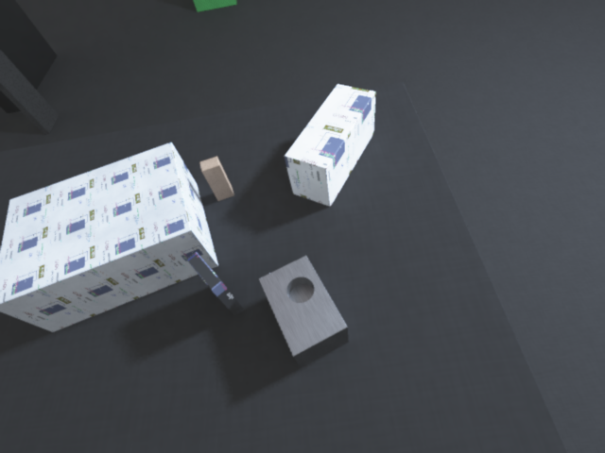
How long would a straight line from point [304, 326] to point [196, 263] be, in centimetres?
12.0 centimeters

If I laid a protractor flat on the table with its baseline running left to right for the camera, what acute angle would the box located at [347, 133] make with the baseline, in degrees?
61 degrees

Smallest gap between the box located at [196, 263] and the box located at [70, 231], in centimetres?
2.1 centimeters

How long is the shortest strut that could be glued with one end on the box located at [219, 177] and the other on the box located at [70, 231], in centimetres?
2.2 centimeters

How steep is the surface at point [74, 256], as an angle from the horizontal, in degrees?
0 degrees

